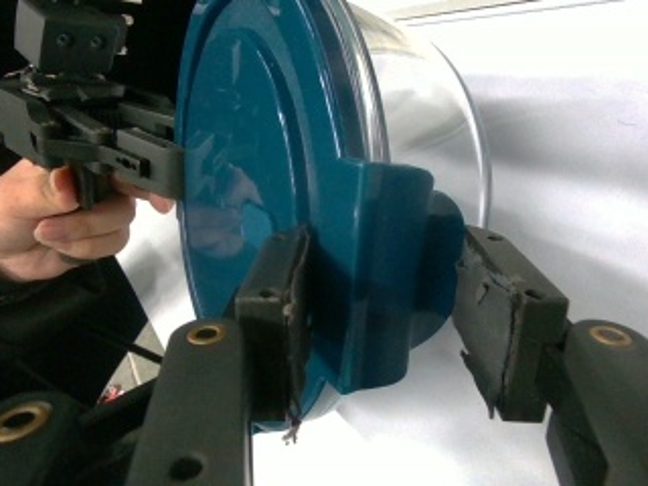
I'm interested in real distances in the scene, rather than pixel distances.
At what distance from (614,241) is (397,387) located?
9.3 centimetres

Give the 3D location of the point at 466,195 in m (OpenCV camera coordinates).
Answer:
(0.060, -0.020, 0.182)

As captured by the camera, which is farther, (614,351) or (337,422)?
(337,422)

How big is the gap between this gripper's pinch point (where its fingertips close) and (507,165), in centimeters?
10.3

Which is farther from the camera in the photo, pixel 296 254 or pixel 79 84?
pixel 79 84

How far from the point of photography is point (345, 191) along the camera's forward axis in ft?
0.27

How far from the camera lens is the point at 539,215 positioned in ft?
0.53

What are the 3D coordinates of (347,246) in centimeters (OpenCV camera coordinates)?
(0.4, 0.1, 8.3)

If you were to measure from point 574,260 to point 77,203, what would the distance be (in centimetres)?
24.5

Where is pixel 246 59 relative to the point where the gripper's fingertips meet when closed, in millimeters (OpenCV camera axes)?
(-34, -57, 10)

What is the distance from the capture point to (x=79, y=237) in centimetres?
26.8

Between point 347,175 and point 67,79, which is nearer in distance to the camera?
point 347,175

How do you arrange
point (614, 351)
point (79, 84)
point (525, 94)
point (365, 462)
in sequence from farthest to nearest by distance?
point (79, 84), point (525, 94), point (365, 462), point (614, 351)

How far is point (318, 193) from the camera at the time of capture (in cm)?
8.9

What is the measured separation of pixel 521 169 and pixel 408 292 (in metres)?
0.12

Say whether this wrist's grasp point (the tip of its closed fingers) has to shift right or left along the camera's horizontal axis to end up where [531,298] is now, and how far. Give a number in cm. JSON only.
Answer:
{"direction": "right", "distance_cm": 2.0}

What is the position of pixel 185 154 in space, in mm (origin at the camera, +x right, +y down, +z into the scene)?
(-62, -40, 200)

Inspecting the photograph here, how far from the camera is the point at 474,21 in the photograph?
0.782 feet

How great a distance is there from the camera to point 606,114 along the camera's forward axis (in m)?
0.16

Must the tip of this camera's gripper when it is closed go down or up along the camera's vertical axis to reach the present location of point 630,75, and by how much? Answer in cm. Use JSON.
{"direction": "up", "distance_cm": 7.0}

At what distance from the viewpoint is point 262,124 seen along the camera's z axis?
0.374ft

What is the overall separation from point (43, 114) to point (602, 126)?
250 mm

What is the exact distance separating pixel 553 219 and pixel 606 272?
28 millimetres

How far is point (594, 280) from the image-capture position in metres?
0.14

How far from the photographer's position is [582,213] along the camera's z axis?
15.2 centimetres

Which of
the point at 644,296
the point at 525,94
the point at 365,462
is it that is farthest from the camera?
the point at 525,94
